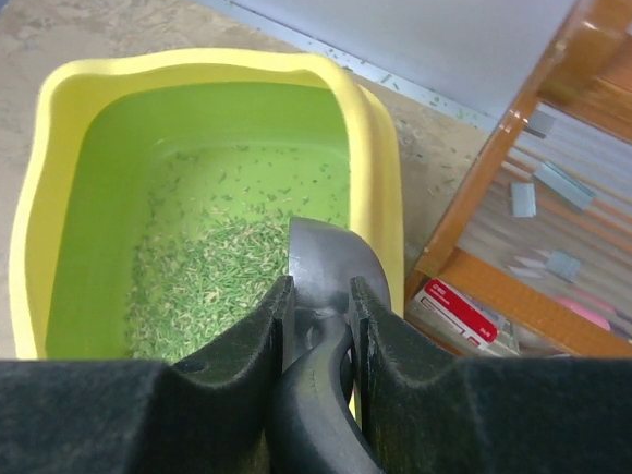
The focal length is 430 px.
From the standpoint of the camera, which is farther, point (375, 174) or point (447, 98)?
point (447, 98)

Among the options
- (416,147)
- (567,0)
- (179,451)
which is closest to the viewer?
(179,451)

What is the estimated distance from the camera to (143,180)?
434 mm

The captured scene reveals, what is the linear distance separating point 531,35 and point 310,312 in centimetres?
29.0

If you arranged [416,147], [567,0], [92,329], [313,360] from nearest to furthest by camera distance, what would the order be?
[313,360], [567,0], [92,329], [416,147]

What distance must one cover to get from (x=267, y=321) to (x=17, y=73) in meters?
0.56

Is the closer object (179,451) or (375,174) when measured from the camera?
(179,451)

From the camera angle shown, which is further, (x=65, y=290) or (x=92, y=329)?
(x=92, y=329)

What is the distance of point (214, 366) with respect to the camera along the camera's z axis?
75mm

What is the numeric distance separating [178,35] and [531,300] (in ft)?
1.49

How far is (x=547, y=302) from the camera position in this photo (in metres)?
0.23

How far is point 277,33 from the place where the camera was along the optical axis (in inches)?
18.59

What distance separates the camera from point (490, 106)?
1.340 feet

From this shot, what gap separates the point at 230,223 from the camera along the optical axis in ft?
1.38

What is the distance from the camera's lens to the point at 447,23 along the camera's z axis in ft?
1.13

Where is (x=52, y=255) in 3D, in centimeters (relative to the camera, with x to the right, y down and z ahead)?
(-20.0, 1.4, 32.6)

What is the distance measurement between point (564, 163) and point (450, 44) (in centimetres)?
17.7

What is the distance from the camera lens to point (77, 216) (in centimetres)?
36.3

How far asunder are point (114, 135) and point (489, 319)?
362 millimetres

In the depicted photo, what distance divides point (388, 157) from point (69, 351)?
291 mm

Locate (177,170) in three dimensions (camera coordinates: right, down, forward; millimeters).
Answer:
(-141, -68, 439)

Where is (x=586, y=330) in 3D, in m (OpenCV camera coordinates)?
(0.143, 0.050, 0.221)

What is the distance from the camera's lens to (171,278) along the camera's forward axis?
41.5 centimetres
